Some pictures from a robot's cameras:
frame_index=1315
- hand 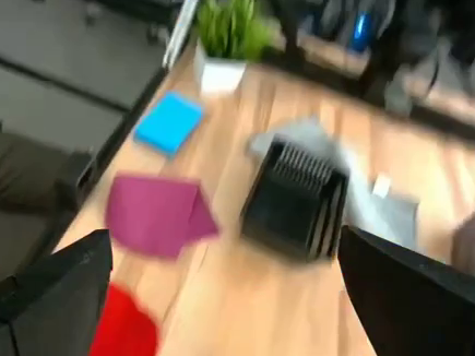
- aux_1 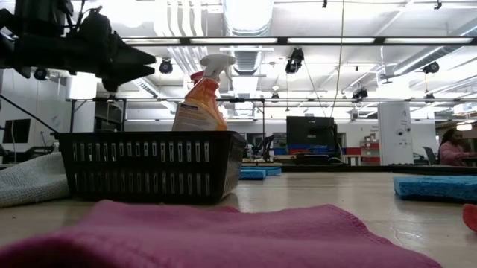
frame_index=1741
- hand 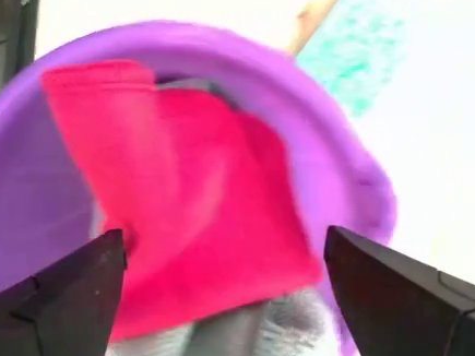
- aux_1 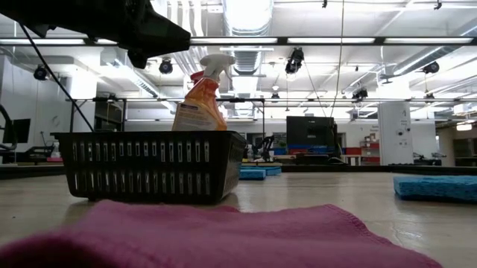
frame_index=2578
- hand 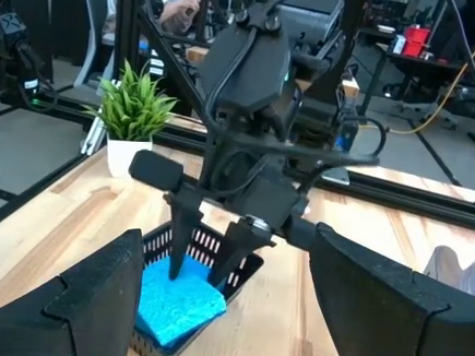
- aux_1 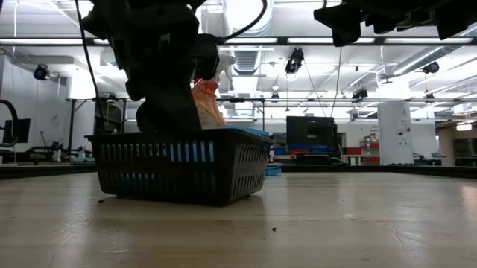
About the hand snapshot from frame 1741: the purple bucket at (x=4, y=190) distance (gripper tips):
4.0 inches.
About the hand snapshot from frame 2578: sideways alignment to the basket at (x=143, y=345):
Left: 2.2 inches.
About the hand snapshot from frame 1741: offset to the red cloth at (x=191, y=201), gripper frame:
Left: 0.5 inches / up: 0.2 inches / forward: 1.0 inches.
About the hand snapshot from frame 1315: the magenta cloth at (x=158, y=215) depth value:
16.4 inches.
